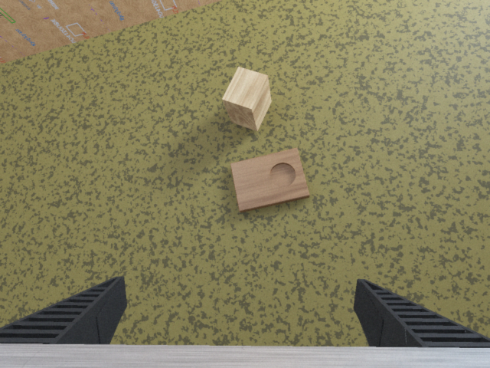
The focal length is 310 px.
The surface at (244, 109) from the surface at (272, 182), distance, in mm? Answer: 70
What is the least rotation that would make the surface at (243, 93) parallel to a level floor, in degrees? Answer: 0
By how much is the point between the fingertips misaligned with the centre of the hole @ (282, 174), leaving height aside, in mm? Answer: 96
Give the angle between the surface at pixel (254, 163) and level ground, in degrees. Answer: 0
